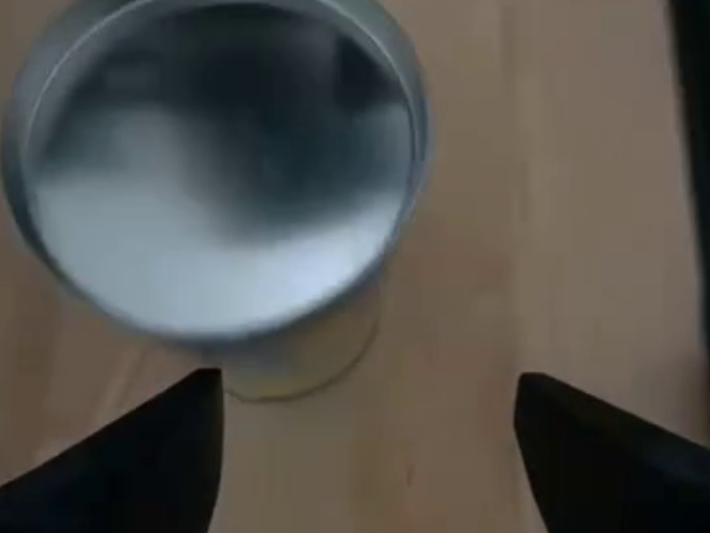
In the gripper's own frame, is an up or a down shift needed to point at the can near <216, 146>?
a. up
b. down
a

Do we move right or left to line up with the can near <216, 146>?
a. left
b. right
a

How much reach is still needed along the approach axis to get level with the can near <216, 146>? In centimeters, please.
1.2 centimeters

